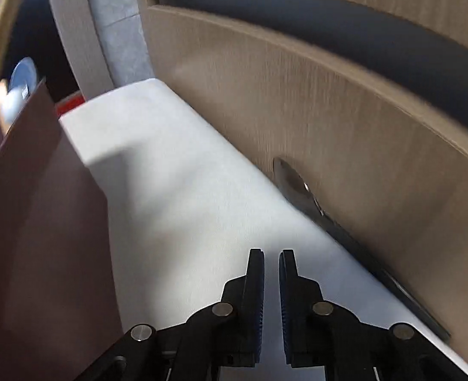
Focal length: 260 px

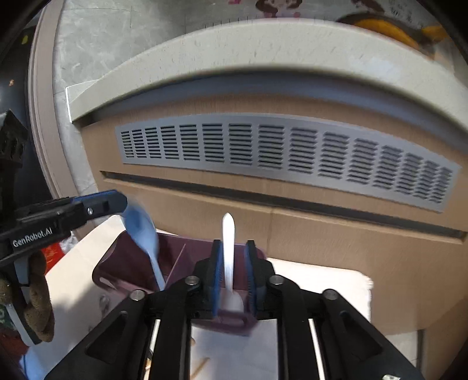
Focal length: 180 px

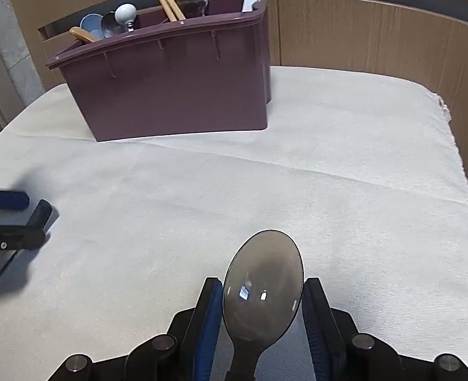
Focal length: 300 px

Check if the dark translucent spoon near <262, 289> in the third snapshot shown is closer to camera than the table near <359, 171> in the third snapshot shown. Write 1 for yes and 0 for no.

1

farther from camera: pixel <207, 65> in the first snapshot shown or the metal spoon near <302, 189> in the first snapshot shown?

pixel <207, 65> in the first snapshot shown

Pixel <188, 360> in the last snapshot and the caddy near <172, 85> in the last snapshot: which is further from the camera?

the caddy near <172, 85> in the last snapshot

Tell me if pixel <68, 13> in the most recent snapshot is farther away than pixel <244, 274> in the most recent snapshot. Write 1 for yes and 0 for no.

1

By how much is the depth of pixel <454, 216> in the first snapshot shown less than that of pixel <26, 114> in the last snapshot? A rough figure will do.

31 cm

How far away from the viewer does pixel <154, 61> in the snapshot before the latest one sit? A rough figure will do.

16 cm

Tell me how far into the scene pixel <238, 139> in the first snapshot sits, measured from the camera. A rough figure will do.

21 cm

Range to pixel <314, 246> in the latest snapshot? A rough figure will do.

16 cm

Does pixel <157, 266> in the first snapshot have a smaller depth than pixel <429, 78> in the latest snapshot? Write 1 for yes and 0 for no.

1

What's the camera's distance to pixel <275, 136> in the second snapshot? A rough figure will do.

19 cm

